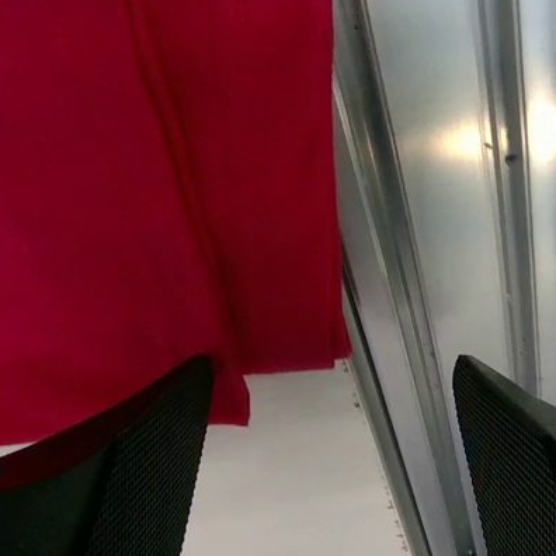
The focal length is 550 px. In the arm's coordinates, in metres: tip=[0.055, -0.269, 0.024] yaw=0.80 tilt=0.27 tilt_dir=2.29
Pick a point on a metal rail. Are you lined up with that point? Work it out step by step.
Metal rail: pixel (483, 173)
Going straight down, the gripper lands at: (331, 368)
Gap right in the image: about 0.038 m
Gap up in the image: about 0.050 m
Image right, in the arm's axes = (cos(yaw), sin(yaw)) = (cos(0.80), sin(0.80)) = (0.697, 0.717)
Image up, in the arm's axes = (-sin(yaw), cos(yaw)) = (-0.717, 0.697)
Move = gap right * image right + gap up * image up = 0.038 * (0.697, 0.717) + 0.050 * (-0.717, 0.697) = (-0.009, 0.062) m
Target = tip + move = (0.055, -0.269) + (-0.009, 0.062) = (0.046, -0.207) m
Length of the move = sqrt((-0.009)^2 + 0.062^2) = 0.063 m
Lined up (within 0.02 m)? 0.063 >= 0.02, so no
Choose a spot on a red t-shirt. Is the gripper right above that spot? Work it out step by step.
Red t-shirt: pixel (106, 173)
Going straight down, the gripper lands at: (331, 368)
Gap right in the image: about -0.049 m
Gap up in the image: about 0.054 m
Image right, in the arm's axes = (cos(yaw), sin(yaw)) = (cos(0.80), sin(0.80)) = (0.697, 0.717)
Image up, in the arm's axes = (-sin(yaw), cos(yaw)) = (-0.717, 0.697)
Move = gap right * image right + gap up * image up = -0.049 * (0.697, 0.717) + 0.054 * (-0.717, 0.697) = (-0.073, 0.003) m
Target = tip + move = (0.055, -0.269) + (-0.073, 0.003) = (-0.018, -0.266) m
Length of the move = sqrt((-0.073)^2 + 0.003^2) = 0.073 m
Lined up (within 0.02 m)? 0.073 >= 0.02, so no
